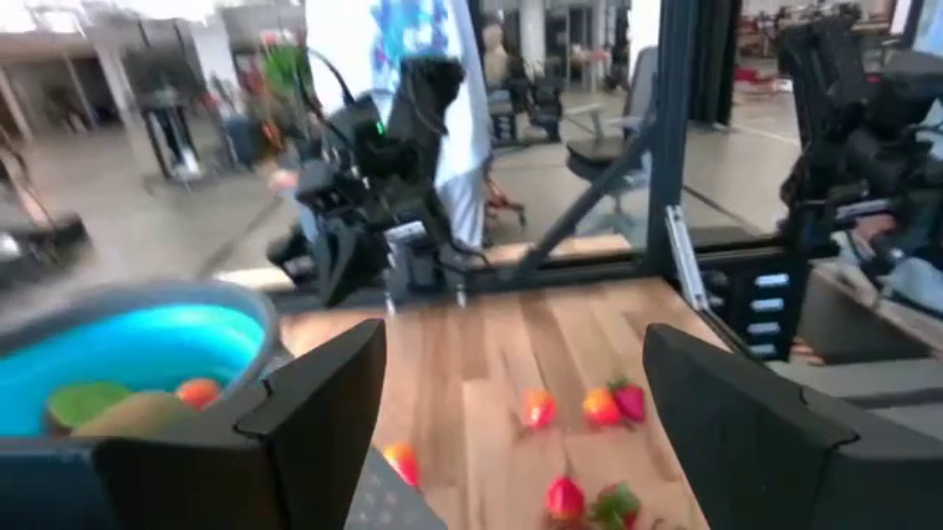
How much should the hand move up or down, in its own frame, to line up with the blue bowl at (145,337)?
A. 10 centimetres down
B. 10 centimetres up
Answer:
A
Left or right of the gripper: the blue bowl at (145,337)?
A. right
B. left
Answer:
B
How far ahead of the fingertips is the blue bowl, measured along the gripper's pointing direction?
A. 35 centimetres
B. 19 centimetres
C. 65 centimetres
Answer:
B
